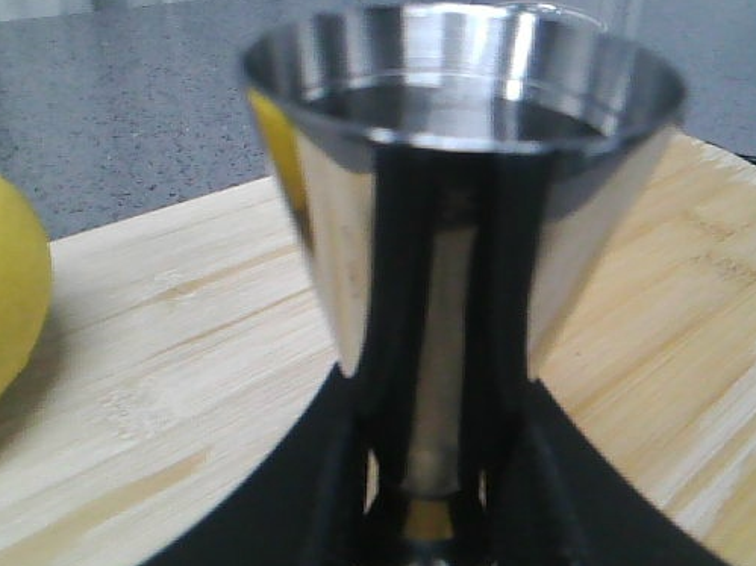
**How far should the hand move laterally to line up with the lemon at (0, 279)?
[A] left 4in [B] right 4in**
A

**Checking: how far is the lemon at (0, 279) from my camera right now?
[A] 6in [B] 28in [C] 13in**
A

